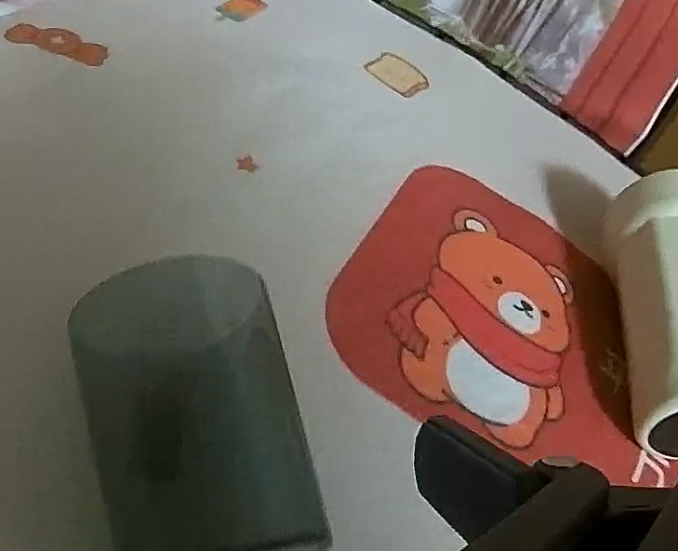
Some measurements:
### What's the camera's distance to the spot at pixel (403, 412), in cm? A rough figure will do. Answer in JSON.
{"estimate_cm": 29}

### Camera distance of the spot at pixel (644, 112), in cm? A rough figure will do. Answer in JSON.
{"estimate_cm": 69}

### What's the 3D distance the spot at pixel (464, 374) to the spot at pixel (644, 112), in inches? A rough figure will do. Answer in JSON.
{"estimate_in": 20}

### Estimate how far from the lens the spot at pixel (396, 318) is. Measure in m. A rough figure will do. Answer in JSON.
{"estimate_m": 0.32}

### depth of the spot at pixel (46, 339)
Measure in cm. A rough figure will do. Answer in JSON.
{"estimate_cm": 24}

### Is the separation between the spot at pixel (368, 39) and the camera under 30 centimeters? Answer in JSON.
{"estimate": false}

